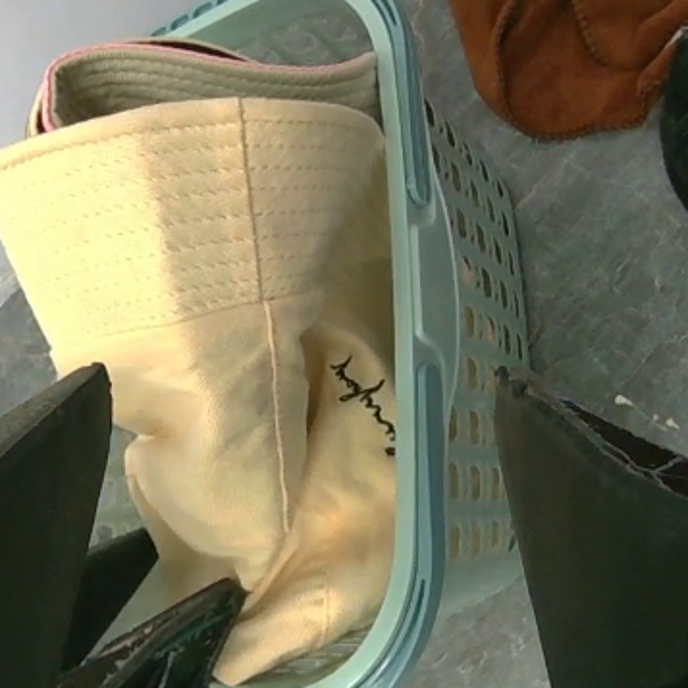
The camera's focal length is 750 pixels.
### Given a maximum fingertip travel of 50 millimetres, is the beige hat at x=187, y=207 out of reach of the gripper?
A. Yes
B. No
A. Yes

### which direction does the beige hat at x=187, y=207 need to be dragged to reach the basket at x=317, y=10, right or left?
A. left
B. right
B. right

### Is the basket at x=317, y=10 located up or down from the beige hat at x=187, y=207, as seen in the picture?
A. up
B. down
A. up

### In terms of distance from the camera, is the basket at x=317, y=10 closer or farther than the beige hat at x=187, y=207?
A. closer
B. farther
B. farther

